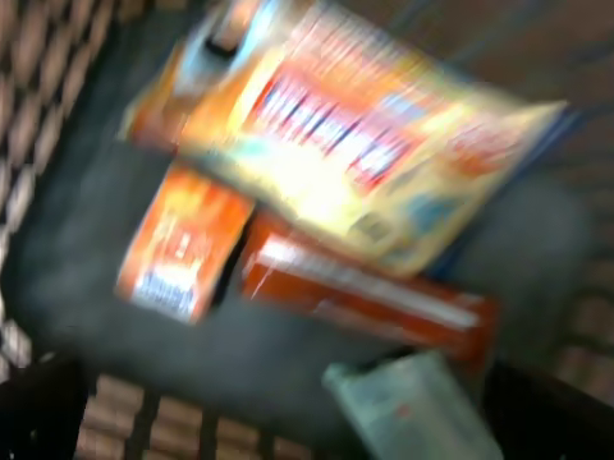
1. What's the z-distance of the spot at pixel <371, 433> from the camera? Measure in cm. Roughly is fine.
roughly 24 cm
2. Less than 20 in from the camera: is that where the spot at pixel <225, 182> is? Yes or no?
yes
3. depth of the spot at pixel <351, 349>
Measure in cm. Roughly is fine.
roughly 28 cm
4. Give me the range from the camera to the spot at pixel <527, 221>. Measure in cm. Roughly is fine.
roughly 31 cm
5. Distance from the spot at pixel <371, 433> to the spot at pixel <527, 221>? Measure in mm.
roughly 188 mm
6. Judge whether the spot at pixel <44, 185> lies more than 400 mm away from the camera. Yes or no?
no
